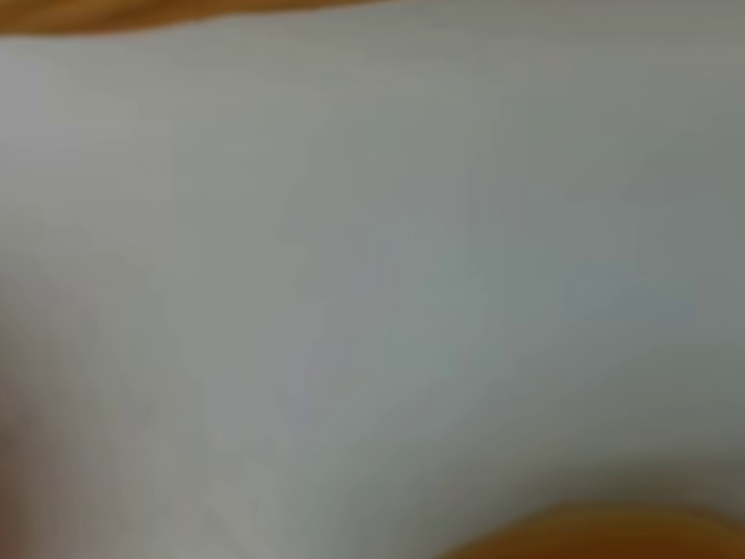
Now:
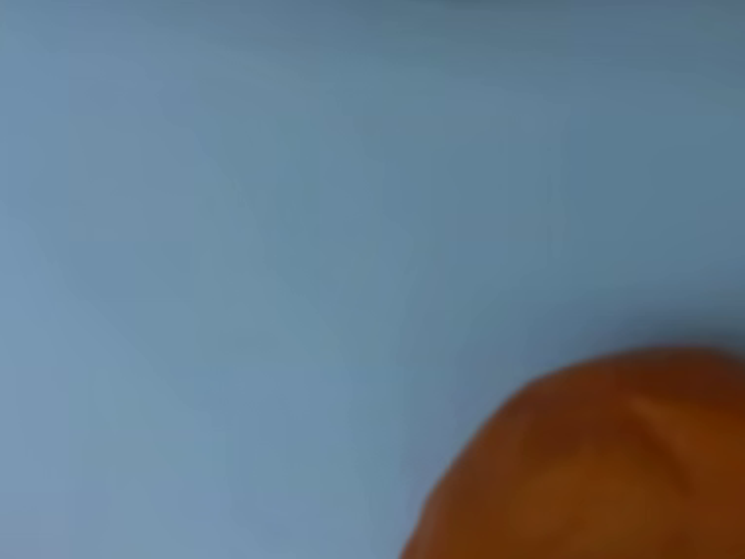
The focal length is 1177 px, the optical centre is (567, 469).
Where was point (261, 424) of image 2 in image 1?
out of view
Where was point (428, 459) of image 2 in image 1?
out of view
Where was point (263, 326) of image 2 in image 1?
out of view
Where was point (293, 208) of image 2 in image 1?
out of view
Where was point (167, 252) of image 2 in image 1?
out of view
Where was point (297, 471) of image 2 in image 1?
out of view
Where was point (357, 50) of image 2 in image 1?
out of view
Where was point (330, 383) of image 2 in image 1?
out of view
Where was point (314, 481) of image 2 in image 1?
out of view
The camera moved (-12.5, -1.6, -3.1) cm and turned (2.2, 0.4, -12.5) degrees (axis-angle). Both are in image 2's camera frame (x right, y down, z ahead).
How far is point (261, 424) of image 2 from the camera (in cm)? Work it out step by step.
In image 1: out of view, so can't triangulate
Depth by eye ≈ 19.2 cm
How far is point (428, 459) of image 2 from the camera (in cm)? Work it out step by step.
In image 1: out of view, so can't triangulate
Depth by eye ≈ 19.2 cm
